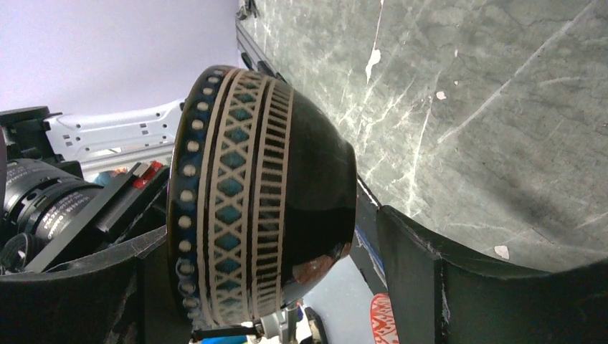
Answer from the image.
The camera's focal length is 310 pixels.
1. gripper aperture needed for the round ceramic bowl, in centimeters? Leave out the unit.
6.8
